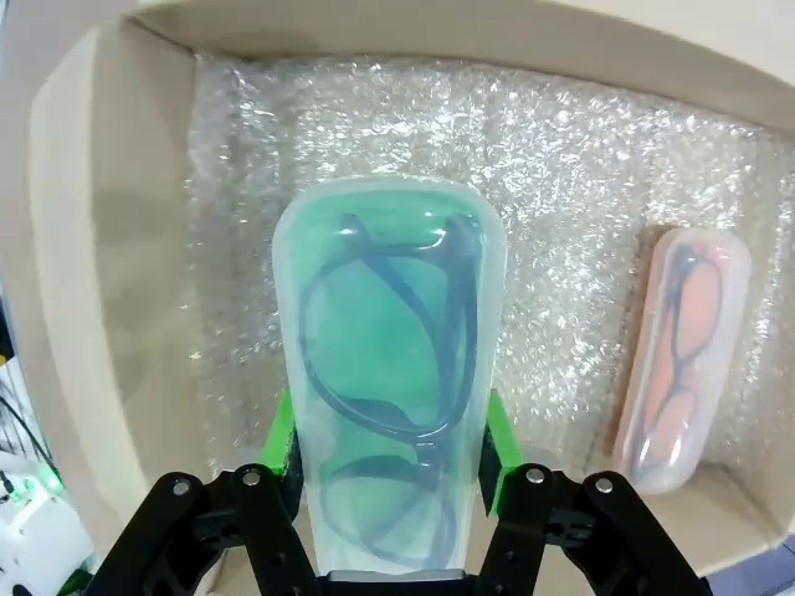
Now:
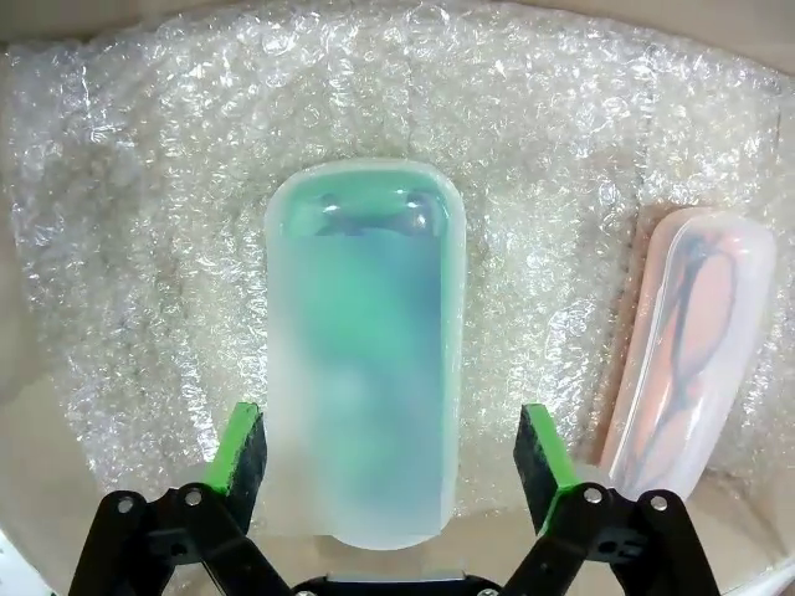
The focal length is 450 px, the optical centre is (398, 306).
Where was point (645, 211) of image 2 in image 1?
[649, 230]
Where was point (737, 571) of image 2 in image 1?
[737, 542]
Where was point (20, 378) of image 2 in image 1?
[167, 313]
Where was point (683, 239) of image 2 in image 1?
[676, 248]
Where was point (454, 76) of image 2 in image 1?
[516, 125]
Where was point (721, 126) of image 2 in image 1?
[708, 166]
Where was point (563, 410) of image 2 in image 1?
[586, 391]
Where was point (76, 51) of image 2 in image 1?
[240, 68]
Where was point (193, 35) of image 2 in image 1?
[334, 74]
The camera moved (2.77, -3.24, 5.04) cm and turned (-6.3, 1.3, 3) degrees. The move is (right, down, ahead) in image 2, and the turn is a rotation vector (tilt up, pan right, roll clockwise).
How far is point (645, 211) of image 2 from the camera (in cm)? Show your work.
Same point in image 1: (649, 230)
Lens distortion: too large to triangulate
Estimated depth ≈ 16.2 cm
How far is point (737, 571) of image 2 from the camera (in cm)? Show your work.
Same point in image 1: (737, 542)
Lens distortion: too large to triangulate
Estimated depth ≈ 16.5 cm
